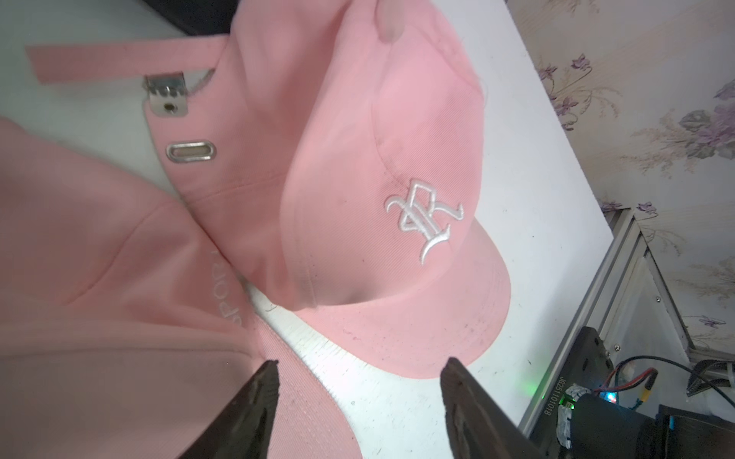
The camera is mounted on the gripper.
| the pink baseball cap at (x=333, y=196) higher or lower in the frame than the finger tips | Higher. |
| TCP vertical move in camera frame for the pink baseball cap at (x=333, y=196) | Up. |
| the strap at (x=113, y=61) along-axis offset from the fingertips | 4.0 in. |
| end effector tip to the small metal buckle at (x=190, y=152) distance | 5.9 in. |
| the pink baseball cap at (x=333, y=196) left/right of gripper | Left. |
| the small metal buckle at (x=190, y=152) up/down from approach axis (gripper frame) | 2.2 in up. |
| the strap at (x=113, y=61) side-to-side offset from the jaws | 5.4 in left. |
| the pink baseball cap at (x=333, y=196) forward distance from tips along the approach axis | 1.8 in. |
